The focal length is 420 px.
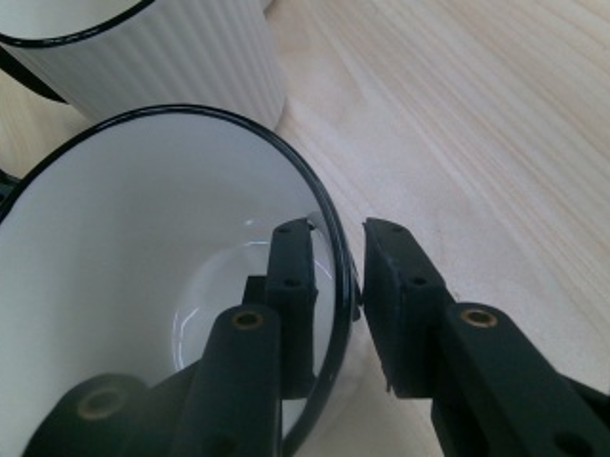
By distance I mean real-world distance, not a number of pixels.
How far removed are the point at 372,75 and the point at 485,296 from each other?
11.9 cm

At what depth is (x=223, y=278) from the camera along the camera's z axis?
0.559 feet

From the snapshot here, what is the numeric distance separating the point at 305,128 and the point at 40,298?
0.14 metres

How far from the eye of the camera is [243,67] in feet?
0.52

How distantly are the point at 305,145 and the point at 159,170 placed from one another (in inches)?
4.39

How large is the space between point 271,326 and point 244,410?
1.7 centimetres

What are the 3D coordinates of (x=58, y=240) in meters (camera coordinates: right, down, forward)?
(-0.055, 0.003, 0.091)

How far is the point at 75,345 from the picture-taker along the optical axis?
95 mm

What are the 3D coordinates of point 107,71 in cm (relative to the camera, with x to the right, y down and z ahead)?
(-6.1, -4.9, 12.7)

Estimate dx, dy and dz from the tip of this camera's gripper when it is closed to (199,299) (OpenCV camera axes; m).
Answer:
(-0.051, 0.023, 0.056)

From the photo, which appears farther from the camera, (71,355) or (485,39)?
(485,39)

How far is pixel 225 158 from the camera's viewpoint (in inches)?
3.79

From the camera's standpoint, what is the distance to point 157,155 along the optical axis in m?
0.09

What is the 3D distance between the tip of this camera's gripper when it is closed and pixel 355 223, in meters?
0.07

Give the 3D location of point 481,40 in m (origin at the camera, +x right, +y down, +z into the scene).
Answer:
(0.086, -0.092, 0.202)

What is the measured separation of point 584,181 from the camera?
168mm

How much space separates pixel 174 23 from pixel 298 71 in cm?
10.2

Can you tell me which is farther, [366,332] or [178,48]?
[366,332]

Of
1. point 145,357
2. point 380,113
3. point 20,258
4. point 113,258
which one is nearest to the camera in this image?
point 20,258

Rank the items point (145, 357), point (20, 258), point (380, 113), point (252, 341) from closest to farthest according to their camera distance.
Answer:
point (252, 341) < point (20, 258) < point (145, 357) < point (380, 113)

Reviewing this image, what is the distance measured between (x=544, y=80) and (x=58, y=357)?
8.35 inches

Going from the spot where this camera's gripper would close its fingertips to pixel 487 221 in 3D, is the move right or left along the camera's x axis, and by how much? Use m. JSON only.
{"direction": "right", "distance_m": 0.067}

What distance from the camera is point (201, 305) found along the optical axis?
168mm

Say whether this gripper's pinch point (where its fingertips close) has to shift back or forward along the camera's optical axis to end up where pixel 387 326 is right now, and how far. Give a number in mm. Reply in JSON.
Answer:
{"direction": "back", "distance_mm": 33}

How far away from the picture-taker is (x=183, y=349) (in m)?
0.16

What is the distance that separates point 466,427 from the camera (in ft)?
0.20

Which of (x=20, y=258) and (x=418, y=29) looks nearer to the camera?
(x=20, y=258)
